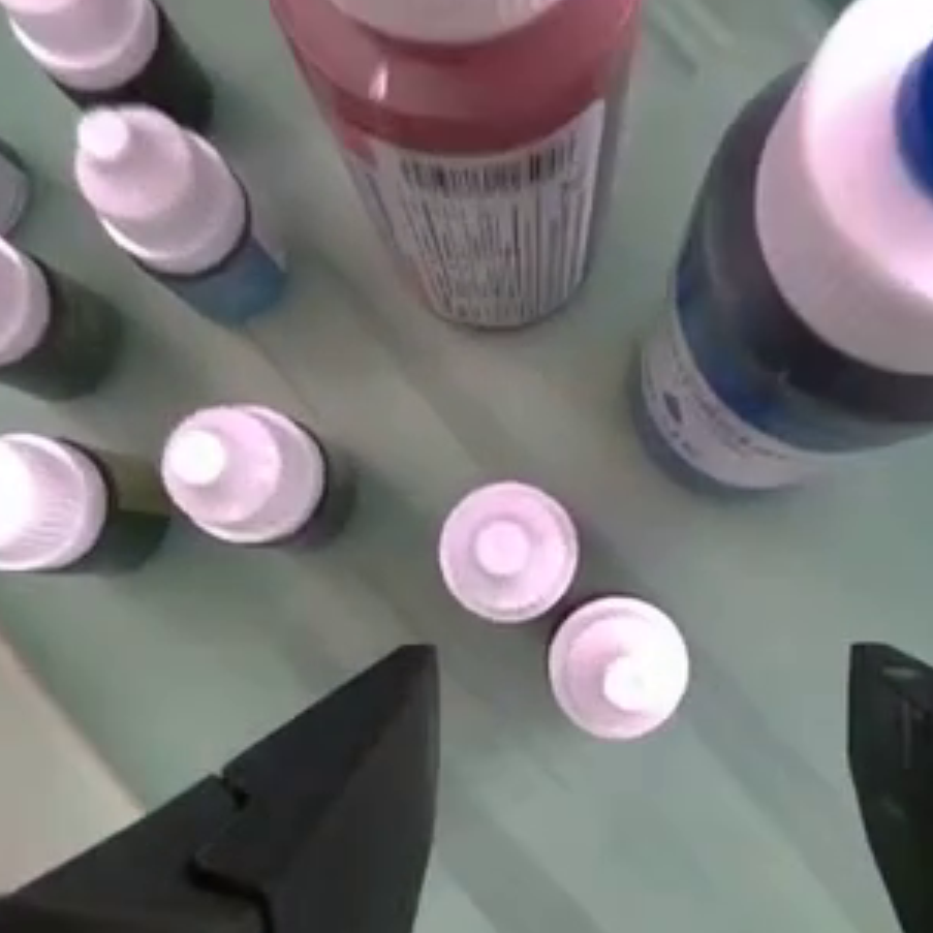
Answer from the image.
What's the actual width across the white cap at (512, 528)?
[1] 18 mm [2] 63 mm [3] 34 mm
1
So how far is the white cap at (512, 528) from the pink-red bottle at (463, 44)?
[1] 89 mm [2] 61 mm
2
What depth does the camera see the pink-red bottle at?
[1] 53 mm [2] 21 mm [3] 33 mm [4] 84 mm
4
